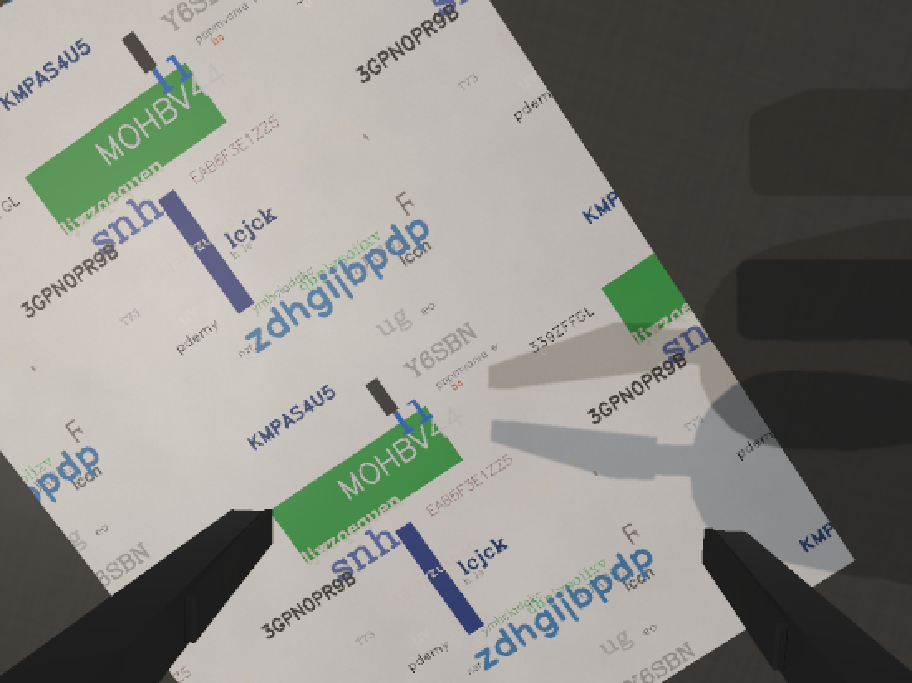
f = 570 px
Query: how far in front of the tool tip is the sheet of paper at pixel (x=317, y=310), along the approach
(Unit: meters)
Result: 0.081 m
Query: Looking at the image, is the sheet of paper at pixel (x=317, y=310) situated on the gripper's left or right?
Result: left
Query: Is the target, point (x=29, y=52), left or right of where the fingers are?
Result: left
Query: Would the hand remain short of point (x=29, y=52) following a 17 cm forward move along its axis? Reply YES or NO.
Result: NO
